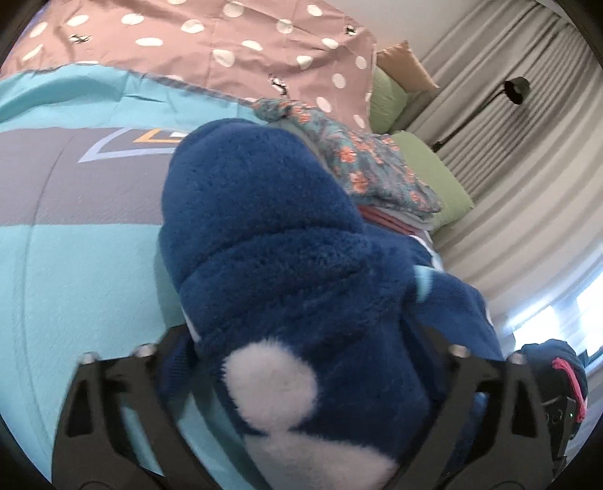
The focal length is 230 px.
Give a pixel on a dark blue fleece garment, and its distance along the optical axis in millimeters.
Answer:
(271,241), 70 millimeters

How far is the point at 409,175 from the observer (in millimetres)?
319

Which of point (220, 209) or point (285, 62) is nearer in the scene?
point (220, 209)

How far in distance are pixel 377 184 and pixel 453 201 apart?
0.888 meters

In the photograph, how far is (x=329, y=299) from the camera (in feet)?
0.229

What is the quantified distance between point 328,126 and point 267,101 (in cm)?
17.7

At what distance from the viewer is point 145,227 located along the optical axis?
3.99 inches

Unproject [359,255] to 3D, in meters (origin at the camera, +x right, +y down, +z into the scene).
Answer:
(0.019, 0.005, 0.075)

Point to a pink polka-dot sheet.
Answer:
(211, 45)

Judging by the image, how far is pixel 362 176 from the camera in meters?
0.208

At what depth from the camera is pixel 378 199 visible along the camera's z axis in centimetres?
23.3

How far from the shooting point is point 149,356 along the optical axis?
62 millimetres

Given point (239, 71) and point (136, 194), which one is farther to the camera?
point (239, 71)

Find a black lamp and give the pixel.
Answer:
(516, 90)

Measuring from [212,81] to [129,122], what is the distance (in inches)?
8.91

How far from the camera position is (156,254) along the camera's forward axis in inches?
3.89

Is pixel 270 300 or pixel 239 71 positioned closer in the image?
pixel 270 300

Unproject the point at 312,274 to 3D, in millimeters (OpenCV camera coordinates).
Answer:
(4, 10, 69)

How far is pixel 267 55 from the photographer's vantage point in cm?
55.3

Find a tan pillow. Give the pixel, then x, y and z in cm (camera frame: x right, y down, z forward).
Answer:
(403, 63), at (53.7, -91.9, 86.0)

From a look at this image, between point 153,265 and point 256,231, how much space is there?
0.208ft
